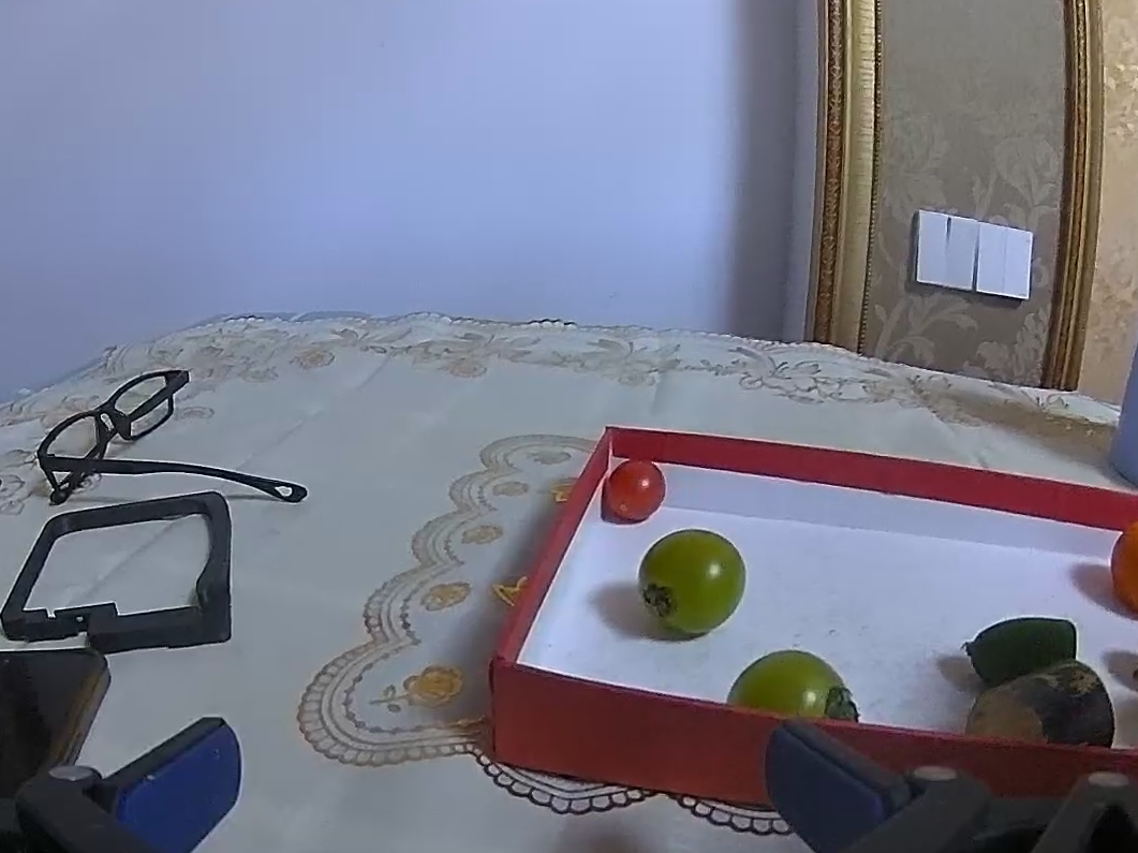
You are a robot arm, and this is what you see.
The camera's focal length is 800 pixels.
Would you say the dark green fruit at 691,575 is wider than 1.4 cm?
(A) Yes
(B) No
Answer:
A
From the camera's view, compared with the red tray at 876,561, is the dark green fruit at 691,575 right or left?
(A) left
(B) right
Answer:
A
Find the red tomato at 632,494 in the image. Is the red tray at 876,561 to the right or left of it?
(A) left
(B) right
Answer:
B
